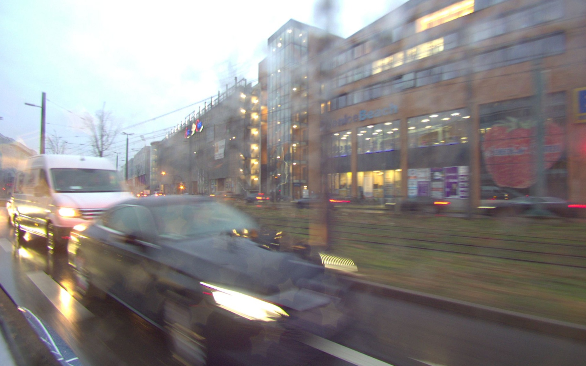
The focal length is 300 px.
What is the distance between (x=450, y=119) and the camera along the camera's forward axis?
3777 cm

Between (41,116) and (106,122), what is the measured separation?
14.2 metres

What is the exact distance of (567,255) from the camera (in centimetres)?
756

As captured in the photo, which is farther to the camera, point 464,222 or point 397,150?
point 397,150

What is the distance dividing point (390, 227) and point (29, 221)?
42.6 feet

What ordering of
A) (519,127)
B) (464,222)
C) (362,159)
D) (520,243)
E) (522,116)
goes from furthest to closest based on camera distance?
(362,159) > (522,116) > (519,127) > (464,222) > (520,243)

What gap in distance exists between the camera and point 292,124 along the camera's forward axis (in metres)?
50.4

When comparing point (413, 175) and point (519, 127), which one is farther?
point (413, 175)

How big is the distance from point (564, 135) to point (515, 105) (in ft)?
25.8

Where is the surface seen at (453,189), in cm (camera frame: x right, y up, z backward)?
(1794, -77, -3312)

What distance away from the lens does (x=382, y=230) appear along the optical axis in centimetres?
1270

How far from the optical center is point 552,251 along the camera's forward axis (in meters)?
8.11

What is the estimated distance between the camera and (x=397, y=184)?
711 inches

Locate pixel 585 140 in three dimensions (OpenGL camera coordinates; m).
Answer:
(25.26, 3.39, -25.86)

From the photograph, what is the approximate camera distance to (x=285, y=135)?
53965 mm

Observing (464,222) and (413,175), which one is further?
(413,175)

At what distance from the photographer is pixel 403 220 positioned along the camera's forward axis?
16.5 m

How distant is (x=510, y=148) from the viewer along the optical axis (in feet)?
97.1

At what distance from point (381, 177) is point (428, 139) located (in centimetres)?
1219

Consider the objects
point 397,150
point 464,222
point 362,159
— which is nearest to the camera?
point 464,222

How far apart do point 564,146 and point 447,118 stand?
491 inches

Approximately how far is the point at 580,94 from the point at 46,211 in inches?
1453

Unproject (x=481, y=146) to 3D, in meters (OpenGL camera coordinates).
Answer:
(19.86, 3.55, -31.40)
